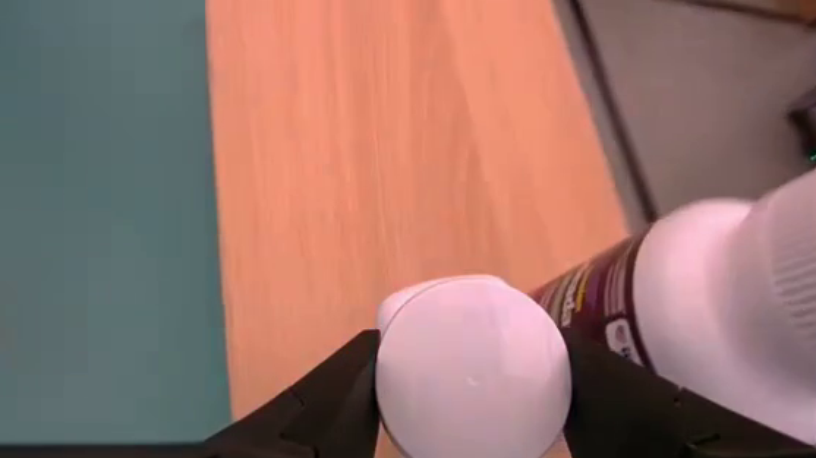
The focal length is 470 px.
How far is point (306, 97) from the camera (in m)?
0.210
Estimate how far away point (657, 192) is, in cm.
178.8
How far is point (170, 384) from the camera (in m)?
0.285
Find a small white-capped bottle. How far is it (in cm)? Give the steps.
Location: (476, 376)
Edge pixels: (377, 399), (569, 360)
Span in pixels = sqrt((569 - 377)^2 + (399 - 360)^2) = 196 px
Physical span: about 3.8 cm
Distance = focal length * physical span / span in pixels = 470 * 3.8 / 196 = 9.1 cm
